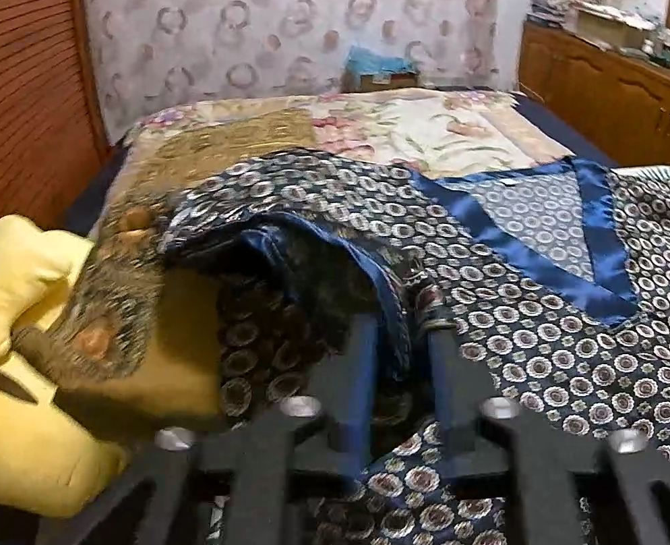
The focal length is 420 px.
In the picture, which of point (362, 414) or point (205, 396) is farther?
point (205, 396)

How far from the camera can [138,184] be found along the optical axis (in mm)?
314

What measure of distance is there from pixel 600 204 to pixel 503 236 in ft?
0.443

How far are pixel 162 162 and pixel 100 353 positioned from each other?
0.188 m

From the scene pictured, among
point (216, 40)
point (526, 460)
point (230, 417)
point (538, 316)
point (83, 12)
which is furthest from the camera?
point (216, 40)

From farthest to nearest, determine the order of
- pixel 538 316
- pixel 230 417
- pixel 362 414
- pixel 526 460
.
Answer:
pixel 538 316 → pixel 230 417 → pixel 362 414 → pixel 526 460

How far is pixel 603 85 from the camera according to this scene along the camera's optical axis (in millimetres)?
1432

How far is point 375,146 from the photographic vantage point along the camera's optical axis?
3.426 ft

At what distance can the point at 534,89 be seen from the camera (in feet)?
6.421

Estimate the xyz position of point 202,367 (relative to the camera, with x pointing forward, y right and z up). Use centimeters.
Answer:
(18.7, -6.3, -4.5)

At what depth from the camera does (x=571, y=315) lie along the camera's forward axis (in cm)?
26.1

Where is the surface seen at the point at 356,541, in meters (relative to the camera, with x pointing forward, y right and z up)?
(0.163, 0.005, -0.125)

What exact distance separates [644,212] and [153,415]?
1.491 ft

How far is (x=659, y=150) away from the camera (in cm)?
121.8

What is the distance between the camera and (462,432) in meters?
0.075

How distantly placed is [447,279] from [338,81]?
1.947 meters

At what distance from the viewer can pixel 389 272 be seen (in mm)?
135

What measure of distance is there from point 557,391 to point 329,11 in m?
2.031

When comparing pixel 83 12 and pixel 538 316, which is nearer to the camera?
pixel 538 316

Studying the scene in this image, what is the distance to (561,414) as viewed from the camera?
0.205 meters

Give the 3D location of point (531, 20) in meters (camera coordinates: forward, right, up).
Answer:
(1.827, 1.064, 1.406)

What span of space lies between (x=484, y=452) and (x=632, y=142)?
1.852 metres

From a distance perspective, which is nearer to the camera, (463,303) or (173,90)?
(463,303)
